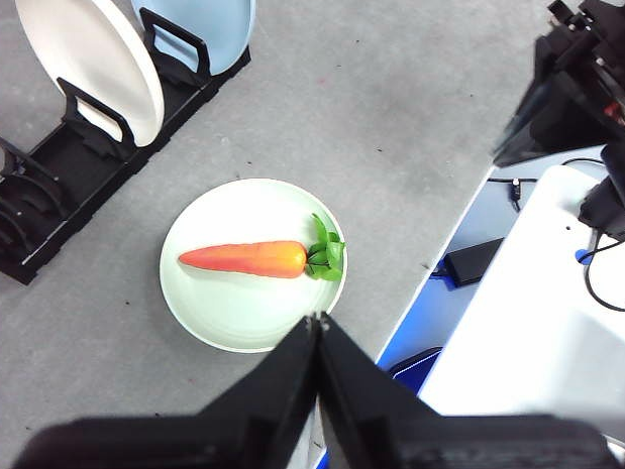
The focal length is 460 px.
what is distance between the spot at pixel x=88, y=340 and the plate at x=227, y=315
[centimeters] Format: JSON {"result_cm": 14.6}
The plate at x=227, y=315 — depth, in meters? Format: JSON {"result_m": 0.493}
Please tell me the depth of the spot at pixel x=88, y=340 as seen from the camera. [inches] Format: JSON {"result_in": 19.1}
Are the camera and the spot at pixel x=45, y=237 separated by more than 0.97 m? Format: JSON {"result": false}
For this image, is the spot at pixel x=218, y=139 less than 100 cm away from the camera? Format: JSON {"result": true}
